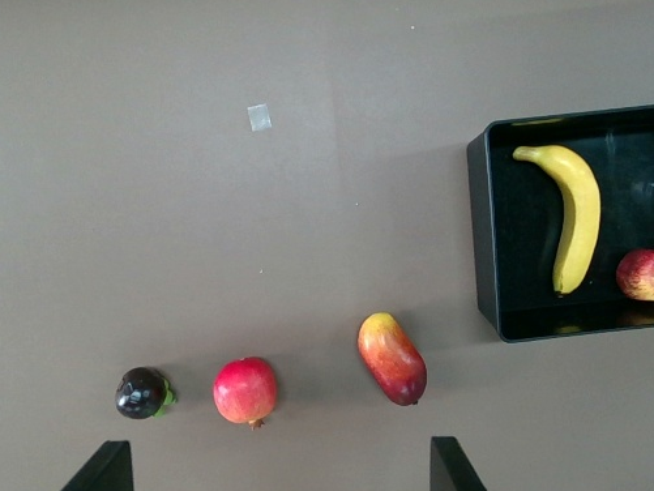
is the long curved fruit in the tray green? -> No, it's yellow.
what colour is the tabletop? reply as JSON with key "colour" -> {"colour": "grey"}
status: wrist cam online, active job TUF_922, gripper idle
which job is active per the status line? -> TUF_922
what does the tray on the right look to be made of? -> Plastic, by the look of it
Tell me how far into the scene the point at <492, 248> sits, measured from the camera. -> About 55.6 cm
